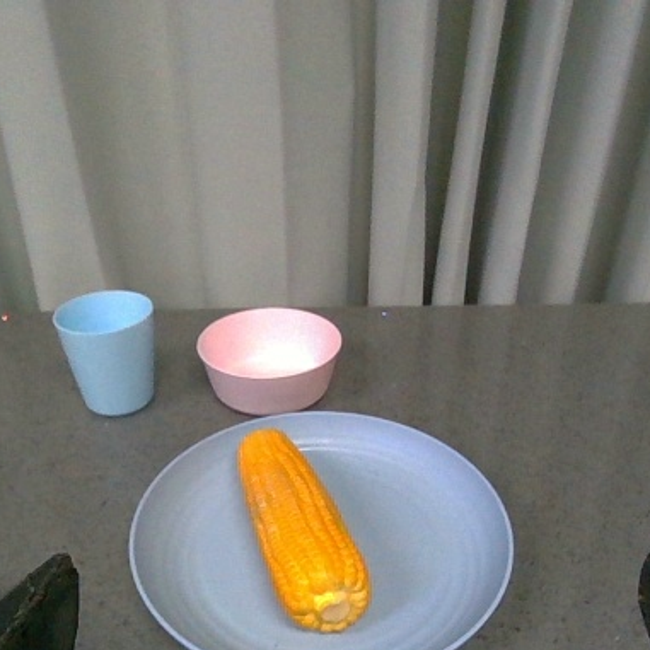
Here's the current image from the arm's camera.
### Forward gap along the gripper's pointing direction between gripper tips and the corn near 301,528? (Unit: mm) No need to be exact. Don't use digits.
two hundred fifteen millimetres

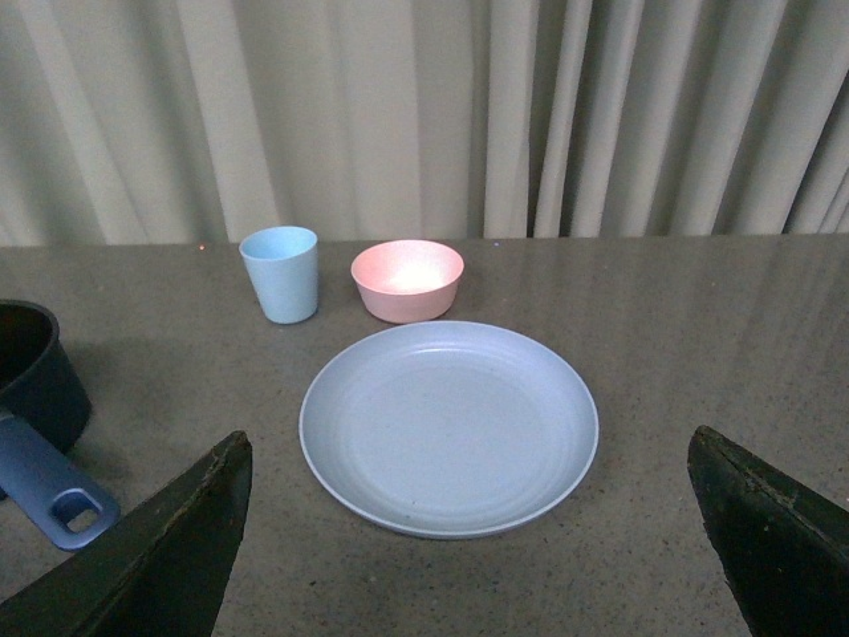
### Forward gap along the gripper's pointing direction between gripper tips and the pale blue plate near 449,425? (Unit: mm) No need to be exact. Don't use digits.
two hundred forty-seven millimetres

